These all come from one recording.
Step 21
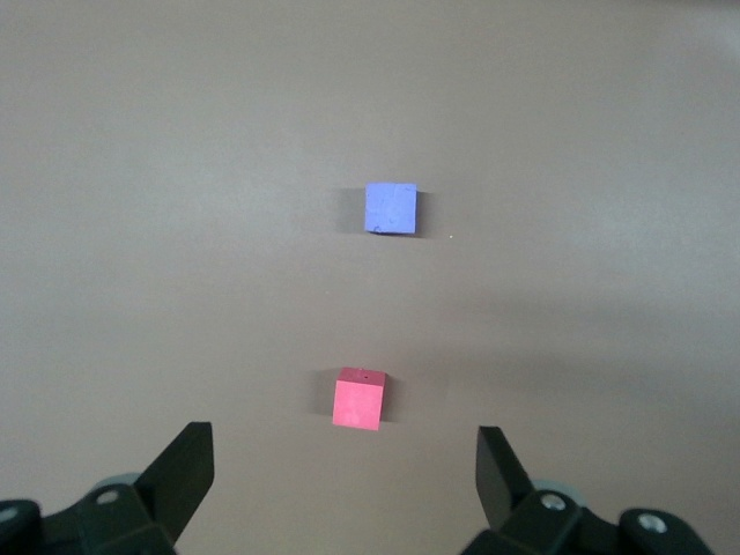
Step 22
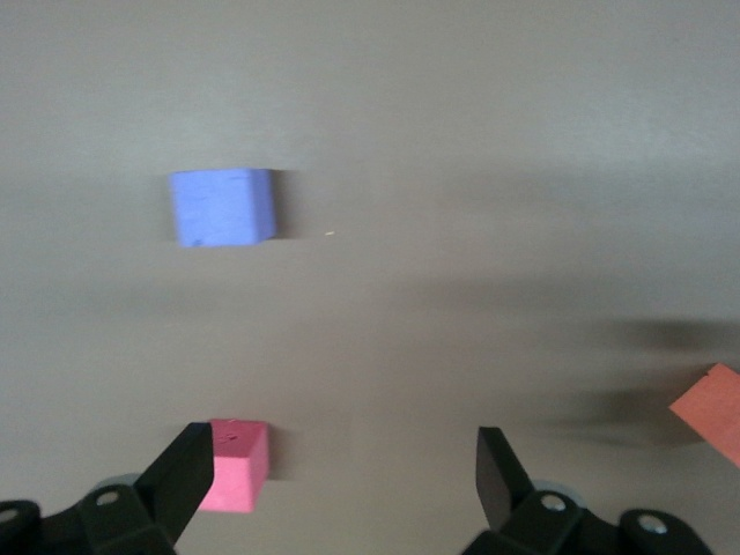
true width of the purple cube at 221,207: 82 mm
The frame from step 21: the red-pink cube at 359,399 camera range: 568 mm
